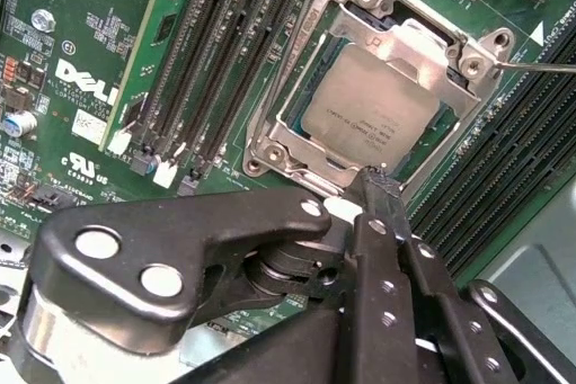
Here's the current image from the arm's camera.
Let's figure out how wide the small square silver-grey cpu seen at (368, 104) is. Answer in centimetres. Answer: Approximately 4.4 centimetres
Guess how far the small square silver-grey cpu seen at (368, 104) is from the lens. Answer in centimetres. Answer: Approximately 16.8 centimetres
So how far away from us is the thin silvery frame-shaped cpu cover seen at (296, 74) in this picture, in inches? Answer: Approximately 6.8 inches
